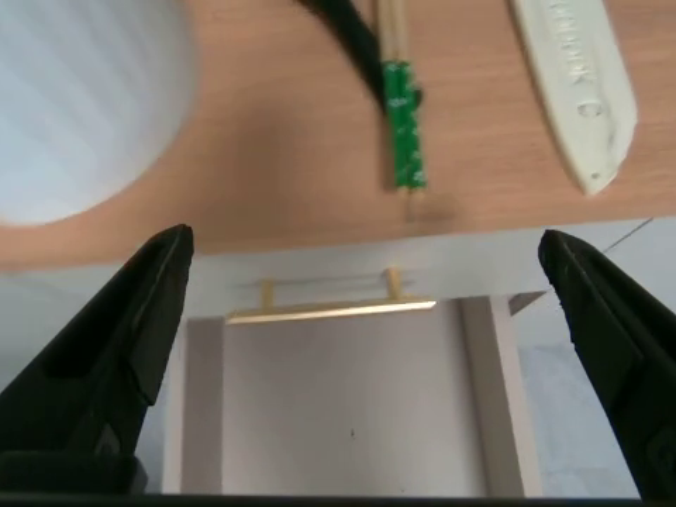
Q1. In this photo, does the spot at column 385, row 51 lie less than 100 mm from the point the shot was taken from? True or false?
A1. False

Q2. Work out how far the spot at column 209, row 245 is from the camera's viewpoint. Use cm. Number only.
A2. 20.9

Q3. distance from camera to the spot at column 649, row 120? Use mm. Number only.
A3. 219

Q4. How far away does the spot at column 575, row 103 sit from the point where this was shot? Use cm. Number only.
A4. 22.0

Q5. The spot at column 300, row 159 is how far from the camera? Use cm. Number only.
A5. 22.4

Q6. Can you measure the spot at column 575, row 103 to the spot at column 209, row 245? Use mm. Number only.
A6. 185

